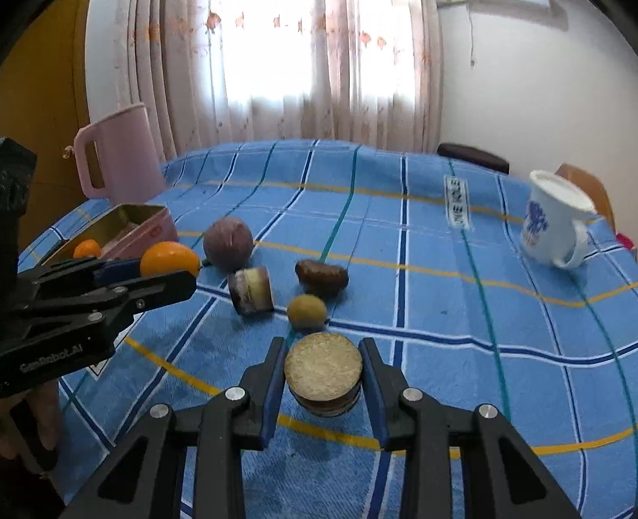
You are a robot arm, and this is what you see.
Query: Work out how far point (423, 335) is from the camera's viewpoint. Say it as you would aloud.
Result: sixteen centimetres
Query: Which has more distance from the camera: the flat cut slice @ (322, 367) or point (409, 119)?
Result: point (409, 119)
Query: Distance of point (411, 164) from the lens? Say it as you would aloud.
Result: thirty-five centimetres
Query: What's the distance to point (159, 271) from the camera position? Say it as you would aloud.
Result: thirteen centimetres
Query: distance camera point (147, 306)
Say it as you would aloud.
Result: eleven centimetres
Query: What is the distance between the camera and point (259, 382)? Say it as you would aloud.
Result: eight centimetres
